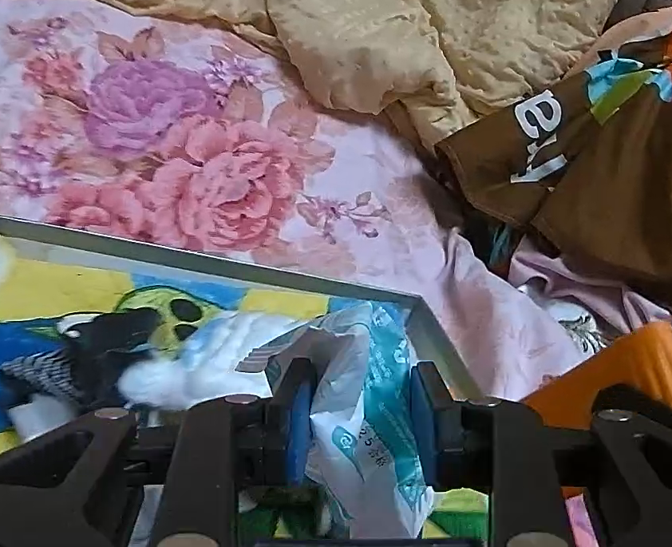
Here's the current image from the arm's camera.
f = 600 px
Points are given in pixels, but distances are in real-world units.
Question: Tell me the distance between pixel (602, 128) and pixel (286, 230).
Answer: 331 mm

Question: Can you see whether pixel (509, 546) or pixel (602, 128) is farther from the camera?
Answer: Pixel (602, 128) is deeper.

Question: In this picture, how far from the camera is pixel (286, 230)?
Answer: Somewhere near 534 mm.

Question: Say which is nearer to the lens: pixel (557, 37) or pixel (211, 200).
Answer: Pretty sure it's pixel (211, 200).

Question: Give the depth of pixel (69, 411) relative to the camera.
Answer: It's roughly 251 mm from the lens.

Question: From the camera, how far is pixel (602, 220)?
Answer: Estimated at 502 mm.

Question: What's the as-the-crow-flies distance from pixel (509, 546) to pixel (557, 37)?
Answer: About 686 mm apart.

